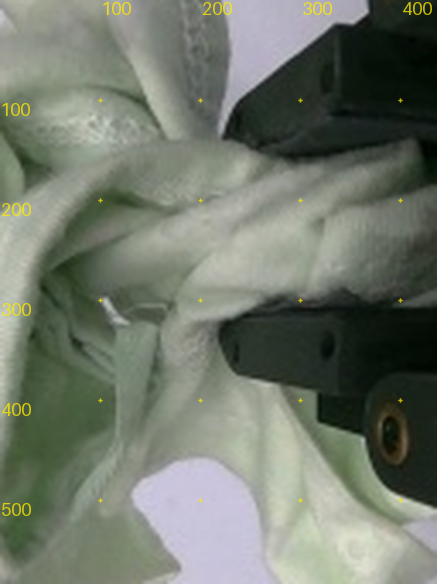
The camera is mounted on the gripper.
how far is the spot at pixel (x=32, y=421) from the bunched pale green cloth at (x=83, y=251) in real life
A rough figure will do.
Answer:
about 2 cm
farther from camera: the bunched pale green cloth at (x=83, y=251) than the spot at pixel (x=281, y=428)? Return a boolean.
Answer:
false
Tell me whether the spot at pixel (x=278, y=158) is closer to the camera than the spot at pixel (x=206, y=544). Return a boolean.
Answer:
true
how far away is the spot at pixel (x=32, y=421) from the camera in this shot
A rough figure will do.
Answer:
about 10 cm
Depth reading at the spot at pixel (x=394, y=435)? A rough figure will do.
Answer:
about 7 cm
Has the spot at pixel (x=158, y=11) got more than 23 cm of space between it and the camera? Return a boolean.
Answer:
false
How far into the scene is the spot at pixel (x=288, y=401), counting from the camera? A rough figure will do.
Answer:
about 12 cm
